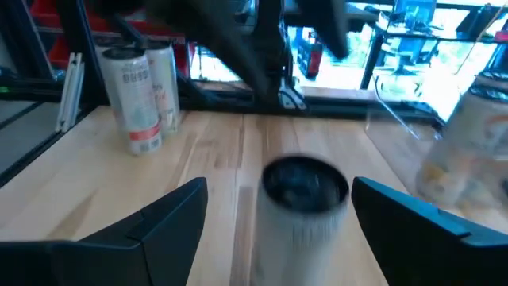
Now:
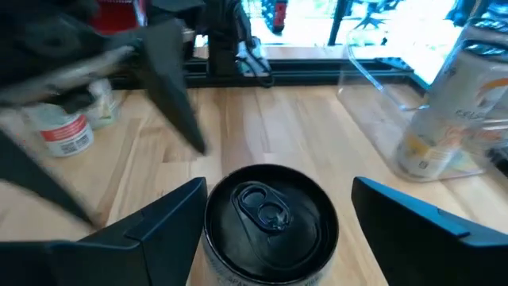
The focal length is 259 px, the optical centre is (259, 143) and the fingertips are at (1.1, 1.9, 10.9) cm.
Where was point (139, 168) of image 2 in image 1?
[194, 171]
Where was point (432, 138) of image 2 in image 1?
[446, 165]
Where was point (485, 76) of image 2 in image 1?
[489, 113]
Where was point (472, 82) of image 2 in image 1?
[479, 117]
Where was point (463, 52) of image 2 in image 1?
[470, 94]
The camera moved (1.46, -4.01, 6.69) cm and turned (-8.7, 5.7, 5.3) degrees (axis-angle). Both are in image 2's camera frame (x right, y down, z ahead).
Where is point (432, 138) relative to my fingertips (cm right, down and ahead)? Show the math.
Match in image 1: (446, 165)
Lens distortion: small
Without the rotation = (446, 165) rotated by (8.7, -5.7, -5.3) degrees = (409, 110)
Disparity in y = 110 - 138 = -28 px
Pixels from centre = 110 - 143 = -33 px
Depth = (focal length * move down - pixels from centre * move ahead) / disparity = (259 * (-4.01) - (-33) * 6.69) / (-28) = (-1038.59 - (-220.77)) / (-28) = -817.82 / (-28) = 29.2 cm
Right of the camera ≈ 19.8 cm
Down from the camera ≈ -0.6 cm
Offset = (right, down, depth) - fingertips = (19.8, -0.6, 29.2) - (1.1, 1.9, 10.9) = (18.7, -2.5, 18.3) cm
Between the fingers? no
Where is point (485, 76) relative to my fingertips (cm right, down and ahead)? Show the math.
Match in image 1: (489, 113)
Lens distortion: small
Without the rotation = (489, 113) rotated by (8.7, -5.7, -5.3) degrees = (448, 57)
Disparity in x = 448 - 485 = -37 px
Pixels from centre = 448 - 259 = 189 px
Depth = (focal length * move right - pixels from centre * move ahead) / disparity = (259 * 1.46 - 189 * 6.69) / (-37) = (378.14 - 1264.41) / (-37) = -886.27 / (-37) = 24.0 cm
Right of the camera ≈ 21.2 cm
Down from the camera ≈ -6.4 cm
Offset = (right, down, depth) - fingertips = (21.2, -6.4, 24.0) - (1.1, 1.9, 10.9) = (20.1, -8.3, 13.1) cm
Between the fingers? no
